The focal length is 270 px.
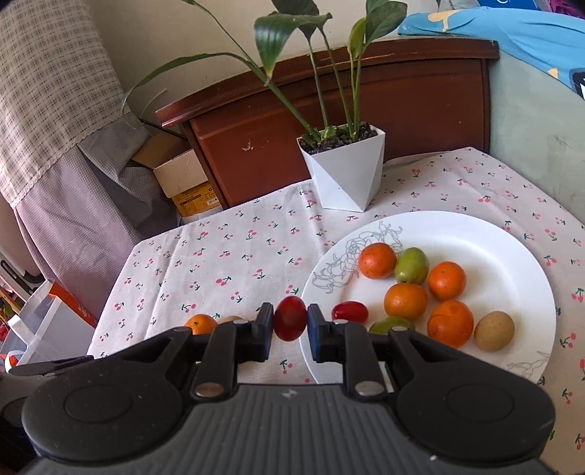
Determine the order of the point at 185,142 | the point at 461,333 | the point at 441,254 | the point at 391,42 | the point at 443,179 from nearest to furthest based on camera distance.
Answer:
the point at 461,333 → the point at 441,254 → the point at 391,42 → the point at 443,179 → the point at 185,142

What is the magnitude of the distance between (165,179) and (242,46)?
41.0 cm

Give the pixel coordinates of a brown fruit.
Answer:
[494,331]

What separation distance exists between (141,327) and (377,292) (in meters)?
0.240

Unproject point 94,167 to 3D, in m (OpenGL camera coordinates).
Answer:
(-0.357, 0.145, -0.395)

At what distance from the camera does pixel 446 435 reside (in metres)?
0.036

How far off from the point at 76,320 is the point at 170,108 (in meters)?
0.382

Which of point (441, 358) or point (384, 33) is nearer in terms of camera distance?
point (441, 358)

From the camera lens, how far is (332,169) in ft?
0.874

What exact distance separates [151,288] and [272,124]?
25.5cm

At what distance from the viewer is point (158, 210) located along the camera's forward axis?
528 mm

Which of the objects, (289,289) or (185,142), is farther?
(185,142)

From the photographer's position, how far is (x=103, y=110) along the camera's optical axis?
0.399 metres

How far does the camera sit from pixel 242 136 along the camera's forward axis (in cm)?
33.2

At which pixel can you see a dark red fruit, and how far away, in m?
[290,318], 0.131 m

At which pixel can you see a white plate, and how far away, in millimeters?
(512, 252), 171 millimeters

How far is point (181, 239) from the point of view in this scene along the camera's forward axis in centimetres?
37.0

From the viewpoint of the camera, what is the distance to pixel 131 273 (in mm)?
337

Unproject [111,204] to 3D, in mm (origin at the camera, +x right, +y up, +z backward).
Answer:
(-329, 77, -426)

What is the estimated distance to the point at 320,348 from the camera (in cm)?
9.4
